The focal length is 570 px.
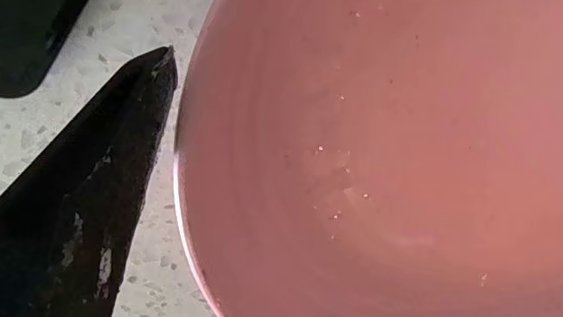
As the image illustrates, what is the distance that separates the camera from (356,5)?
0.413 feet

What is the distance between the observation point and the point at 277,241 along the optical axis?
0.15 metres

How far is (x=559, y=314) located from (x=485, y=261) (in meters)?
0.03

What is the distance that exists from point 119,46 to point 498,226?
119 millimetres

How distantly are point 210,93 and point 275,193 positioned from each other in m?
0.04

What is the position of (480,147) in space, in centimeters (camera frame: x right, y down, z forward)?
(5.5, -0.3, 15.4)

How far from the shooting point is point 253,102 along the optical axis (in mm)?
134

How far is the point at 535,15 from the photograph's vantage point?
0.446 feet

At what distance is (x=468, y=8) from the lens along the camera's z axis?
0.13m

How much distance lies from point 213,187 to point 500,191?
3.33 inches

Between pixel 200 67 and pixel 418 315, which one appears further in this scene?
pixel 418 315

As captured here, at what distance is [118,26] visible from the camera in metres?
0.13

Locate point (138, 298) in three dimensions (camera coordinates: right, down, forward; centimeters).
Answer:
(-4.2, 4.1, 17.8)

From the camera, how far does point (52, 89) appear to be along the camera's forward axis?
0.14 metres

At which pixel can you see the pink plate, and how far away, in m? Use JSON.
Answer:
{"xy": [468, 71], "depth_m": 0.140}

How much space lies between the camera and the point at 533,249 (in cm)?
17.7

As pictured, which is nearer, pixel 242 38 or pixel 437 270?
pixel 242 38
